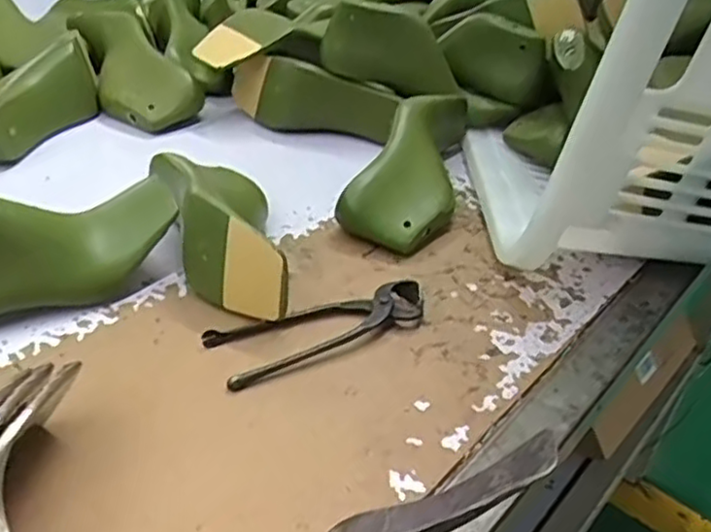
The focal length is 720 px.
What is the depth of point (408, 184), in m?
0.692
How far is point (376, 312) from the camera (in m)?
0.550
